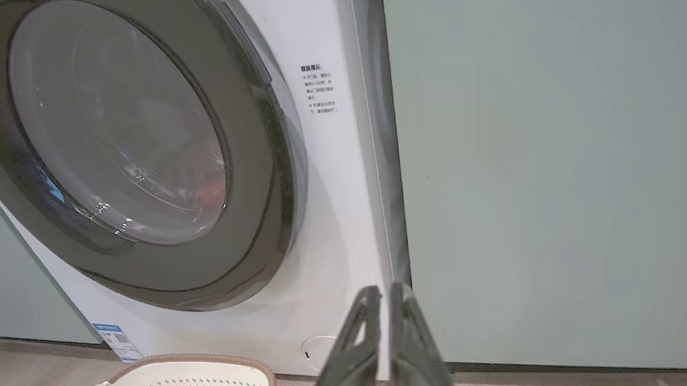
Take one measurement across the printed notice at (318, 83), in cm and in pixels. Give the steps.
Physical size ~ 4.8 cm
Edge pixels: (315, 64), (324, 113)
Apparent size = sqrt((324 - 315)**2 + (113 - 64)**2) = 50 px
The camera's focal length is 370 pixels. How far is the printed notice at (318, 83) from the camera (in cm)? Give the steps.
Depth = focal length * physical size / apparent size = 370 * 4.8 / 50 = 35.5 cm
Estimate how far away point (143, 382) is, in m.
0.601
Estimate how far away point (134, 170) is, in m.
0.510
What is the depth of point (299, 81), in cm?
36.9
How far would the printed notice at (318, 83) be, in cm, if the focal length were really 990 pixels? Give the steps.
Depth = focal length * physical size / apparent size = 990 * 4.8 / 50 = 95.0 cm
